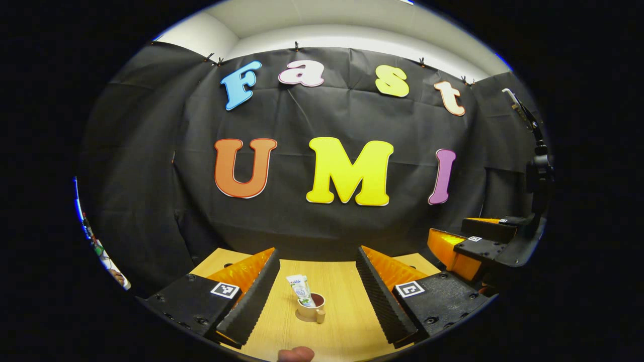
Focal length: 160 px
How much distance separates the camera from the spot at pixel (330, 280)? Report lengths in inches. Roughly 22.0 in from the viewpoint.
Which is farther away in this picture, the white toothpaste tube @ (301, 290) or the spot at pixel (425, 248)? It would be the spot at pixel (425, 248).
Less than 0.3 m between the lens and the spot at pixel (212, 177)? No
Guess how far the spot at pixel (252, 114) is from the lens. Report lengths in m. The depth is 0.618 m.
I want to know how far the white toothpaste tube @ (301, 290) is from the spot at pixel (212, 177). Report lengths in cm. About 64.3 cm, straight-line.
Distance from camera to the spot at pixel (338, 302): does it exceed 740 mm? No
